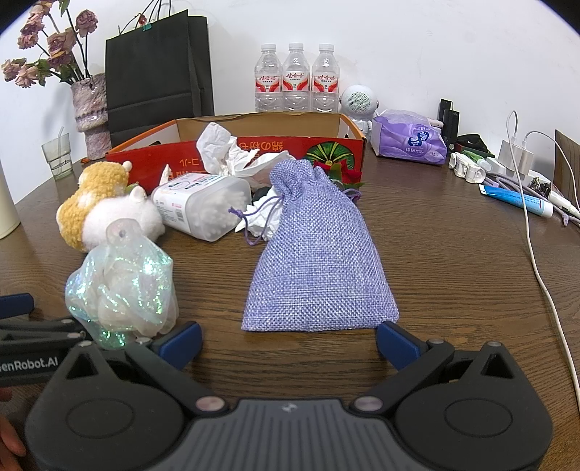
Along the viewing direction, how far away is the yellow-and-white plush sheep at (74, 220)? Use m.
~0.185 m.

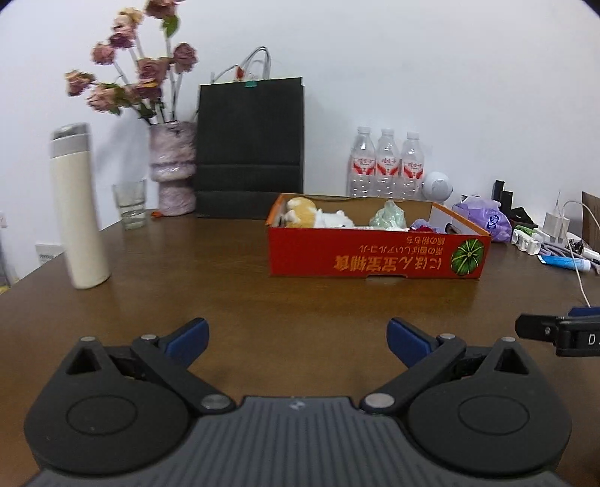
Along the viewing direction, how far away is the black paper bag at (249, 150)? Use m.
~0.589 m.

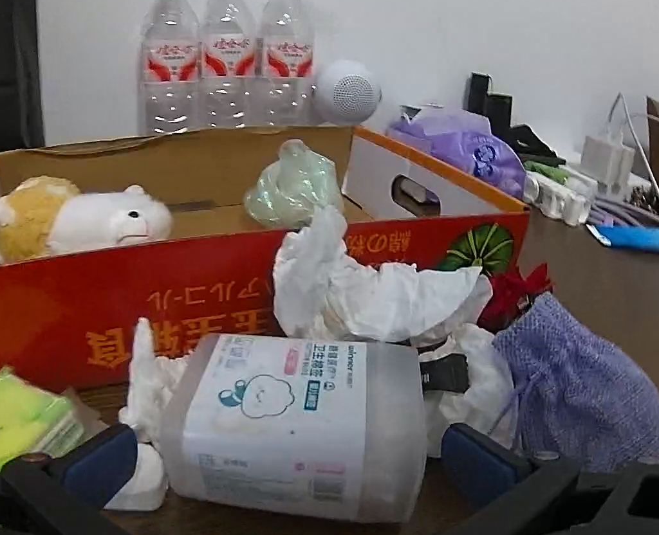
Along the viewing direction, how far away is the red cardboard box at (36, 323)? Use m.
~0.163 m.

